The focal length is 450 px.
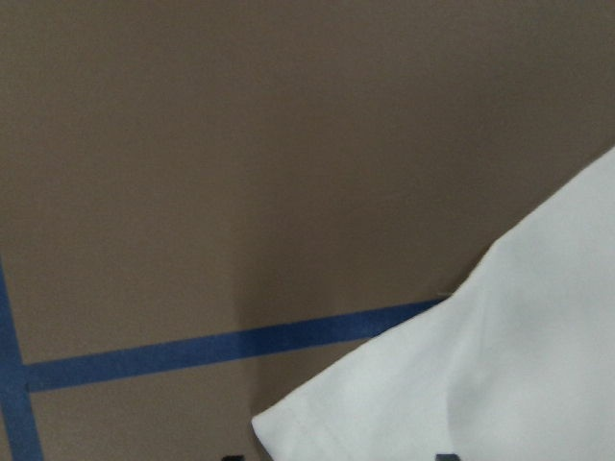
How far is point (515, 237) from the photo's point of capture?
0.158 metres

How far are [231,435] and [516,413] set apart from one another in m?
0.104

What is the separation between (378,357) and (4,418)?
0.129 metres

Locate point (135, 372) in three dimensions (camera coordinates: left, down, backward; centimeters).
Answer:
(5.9, 4.7, -15.2)

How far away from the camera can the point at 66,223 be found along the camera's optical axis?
0.145 m

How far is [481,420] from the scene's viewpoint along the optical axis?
164 millimetres

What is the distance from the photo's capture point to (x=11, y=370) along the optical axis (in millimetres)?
148

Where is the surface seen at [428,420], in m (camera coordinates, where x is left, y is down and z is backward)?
(-0.043, 0.068, -0.161)

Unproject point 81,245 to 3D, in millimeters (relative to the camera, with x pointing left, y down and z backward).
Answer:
(74, 4, -146)

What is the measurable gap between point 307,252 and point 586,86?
114 mm

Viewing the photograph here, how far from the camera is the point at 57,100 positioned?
5.55 inches

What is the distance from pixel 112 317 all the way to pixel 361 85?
11.4 centimetres

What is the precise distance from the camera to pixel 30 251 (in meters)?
0.145

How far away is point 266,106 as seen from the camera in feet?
0.483

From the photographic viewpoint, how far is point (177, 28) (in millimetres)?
142

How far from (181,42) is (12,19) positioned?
0.052 meters

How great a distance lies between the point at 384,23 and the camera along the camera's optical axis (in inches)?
5.83

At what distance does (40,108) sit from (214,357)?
99 mm
